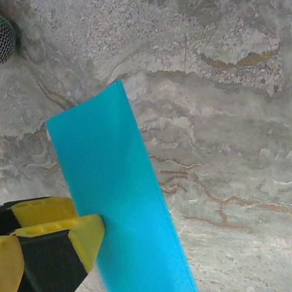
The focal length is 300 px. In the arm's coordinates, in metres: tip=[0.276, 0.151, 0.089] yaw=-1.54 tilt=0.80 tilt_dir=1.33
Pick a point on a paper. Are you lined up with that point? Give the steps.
Paper: pixel (120, 205)
Going straight down, the gripper lands at: (264, 180)
Gap right in the image ≈ -0.106 m
Gap up in the image ≈ -0.047 m
Image right, in the arm's axes = (cos(yaw), sin(yaw)) = (cos(-1.54), sin(-1.54)) = (0.031, -1.000)
Image up, in the arm's axes = (-sin(yaw), cos(yaw)) = (1.000, 0.031)
Move = gap right * image right + gap up * image up = -0.106 * (0.031, -1.000) + (-0.047) * (1.000, 0.031) = (-0.050, 0.105) m
Goal = tip + move = (0.276, 0.151) + (-0.050, 0.105) = (0.226, 0.256) m
Distance to move = sqrt((-0.050)^2 + 0.105^2) = 0.116 m
Lined up (within 0.02 m)? 0.116 >= 0.02, so no
